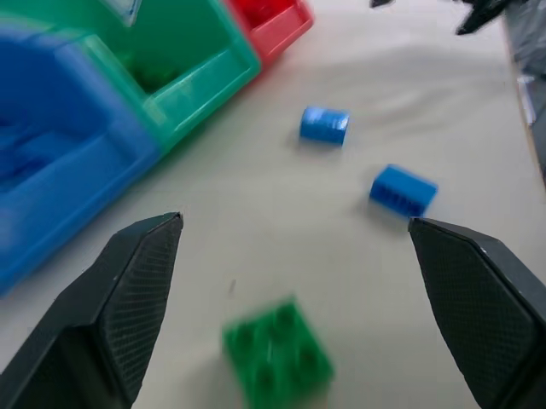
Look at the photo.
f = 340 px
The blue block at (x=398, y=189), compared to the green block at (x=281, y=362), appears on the right side in the image.
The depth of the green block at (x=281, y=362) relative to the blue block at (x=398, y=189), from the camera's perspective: closer.
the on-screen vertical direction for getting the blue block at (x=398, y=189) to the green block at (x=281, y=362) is down
